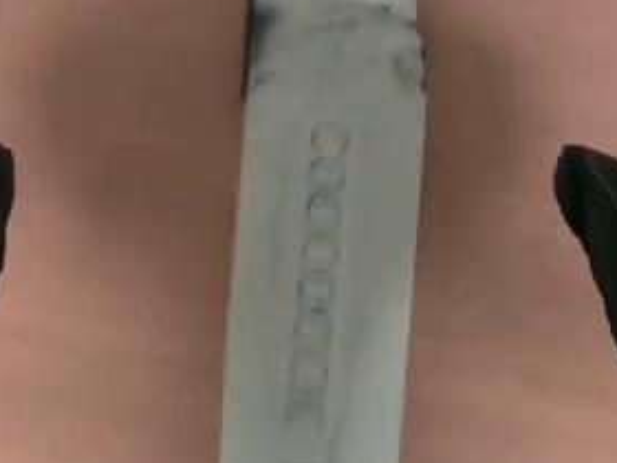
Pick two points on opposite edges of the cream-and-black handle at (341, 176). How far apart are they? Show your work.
Real span: about 4.5 cm
Opposite edges: (240, 169), (422, 183)
Apparent span = sqrt((422 - 240)^2 + (183 - 169)^2) = 183 px
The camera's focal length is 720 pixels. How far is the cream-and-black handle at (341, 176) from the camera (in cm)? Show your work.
Depth = focal length * real span / apparent span = 720 * 4.5 / 183 = 17.7 cm
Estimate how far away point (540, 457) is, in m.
0.186
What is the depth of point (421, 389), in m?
0.189
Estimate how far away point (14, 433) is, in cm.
18.9
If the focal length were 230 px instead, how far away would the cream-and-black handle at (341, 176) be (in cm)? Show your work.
Depth = focal length * real span / apparent span = 230 * 4.5 / 183 = 5.7 cm
